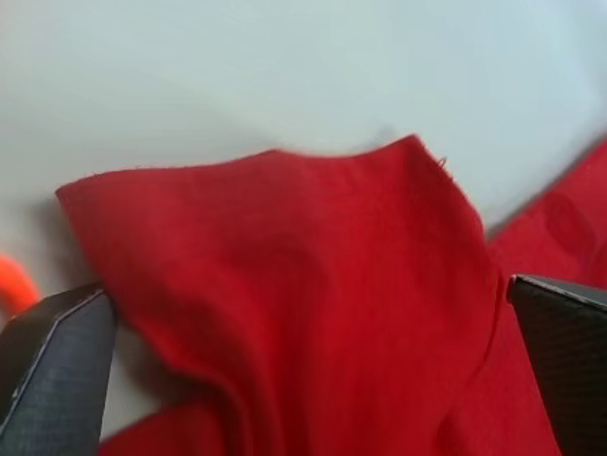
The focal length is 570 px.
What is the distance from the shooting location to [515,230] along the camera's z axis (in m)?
0.21

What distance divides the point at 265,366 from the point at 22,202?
0.165ft

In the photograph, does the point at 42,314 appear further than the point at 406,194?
No

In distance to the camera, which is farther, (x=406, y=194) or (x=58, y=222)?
(x=406, y=194)

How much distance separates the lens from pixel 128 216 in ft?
0.29

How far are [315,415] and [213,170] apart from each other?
0.05 metres

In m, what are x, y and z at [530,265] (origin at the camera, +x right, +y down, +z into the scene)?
(0.076, 0.013, 0.198)

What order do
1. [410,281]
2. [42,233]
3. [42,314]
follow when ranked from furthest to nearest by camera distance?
[410,281] > [42,233] > [42,314]

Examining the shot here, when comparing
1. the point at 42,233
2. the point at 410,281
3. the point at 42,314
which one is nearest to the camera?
the point at 42,314

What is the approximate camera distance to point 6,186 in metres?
0.09

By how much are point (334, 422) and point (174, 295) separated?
0.04 meters

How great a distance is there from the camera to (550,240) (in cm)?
21.6

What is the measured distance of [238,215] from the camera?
0.344 feet

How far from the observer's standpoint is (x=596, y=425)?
0.08 meters

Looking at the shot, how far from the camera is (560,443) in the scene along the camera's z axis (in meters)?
0.09

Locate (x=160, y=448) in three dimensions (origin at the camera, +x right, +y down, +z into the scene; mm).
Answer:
(-22, 34, 86)

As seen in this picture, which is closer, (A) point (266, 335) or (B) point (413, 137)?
(A) point (266, 335)

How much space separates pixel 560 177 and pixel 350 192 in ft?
0.61

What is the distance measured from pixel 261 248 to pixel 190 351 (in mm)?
24

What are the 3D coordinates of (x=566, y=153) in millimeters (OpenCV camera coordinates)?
(128, -36, 292)

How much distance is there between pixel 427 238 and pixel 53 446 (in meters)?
0.10

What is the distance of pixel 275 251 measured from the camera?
4.25 inches

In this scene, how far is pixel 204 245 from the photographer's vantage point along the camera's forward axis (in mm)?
98
